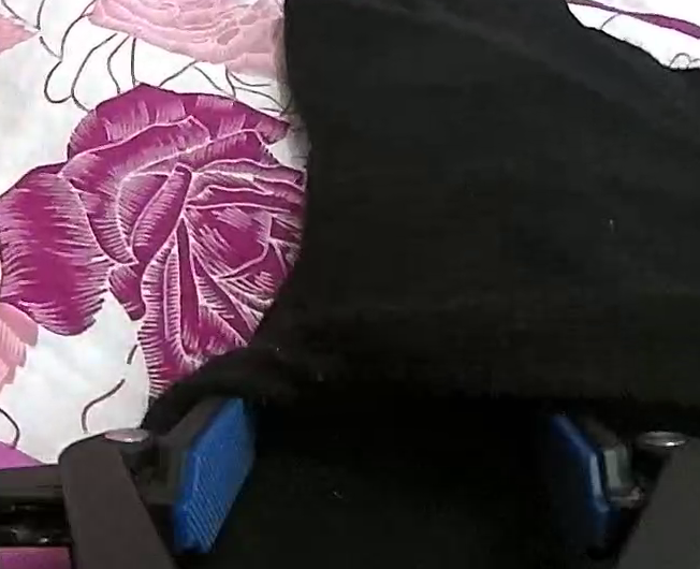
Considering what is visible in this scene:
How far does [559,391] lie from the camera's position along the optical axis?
0.449ft

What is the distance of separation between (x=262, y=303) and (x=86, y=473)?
0.294ft

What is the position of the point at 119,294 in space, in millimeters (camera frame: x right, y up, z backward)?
(-51, -3, -172)

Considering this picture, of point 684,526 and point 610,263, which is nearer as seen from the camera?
point 684,526

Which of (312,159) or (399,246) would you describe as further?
(312,159)

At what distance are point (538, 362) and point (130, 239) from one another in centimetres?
9.8

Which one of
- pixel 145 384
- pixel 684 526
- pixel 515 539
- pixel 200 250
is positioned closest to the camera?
pixel 684 526

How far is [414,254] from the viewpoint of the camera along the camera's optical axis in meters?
0.168

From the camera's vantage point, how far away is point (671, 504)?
0.083 m

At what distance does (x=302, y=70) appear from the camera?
9.01 inches

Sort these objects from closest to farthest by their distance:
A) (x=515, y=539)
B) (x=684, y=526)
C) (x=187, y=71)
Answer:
(x=684, y=526) < (x=515, y=539) < (x=187, y=71)

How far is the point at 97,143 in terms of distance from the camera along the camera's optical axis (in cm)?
20.1

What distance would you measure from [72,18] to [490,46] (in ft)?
0.441

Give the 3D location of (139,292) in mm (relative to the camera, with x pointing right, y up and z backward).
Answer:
(-47, -2, -174)

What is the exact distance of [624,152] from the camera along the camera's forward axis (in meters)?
0.204

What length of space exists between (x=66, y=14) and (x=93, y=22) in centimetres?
1.1

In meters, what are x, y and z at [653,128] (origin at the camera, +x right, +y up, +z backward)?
(0.088, 0.044, -0.218)

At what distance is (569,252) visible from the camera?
0.553 ft

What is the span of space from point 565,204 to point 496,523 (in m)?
0.079

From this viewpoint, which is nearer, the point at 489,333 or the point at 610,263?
the point at 489,333

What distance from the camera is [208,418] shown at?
4.75 inches

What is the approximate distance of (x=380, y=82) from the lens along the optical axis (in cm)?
22.5

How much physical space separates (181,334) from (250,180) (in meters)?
0.052
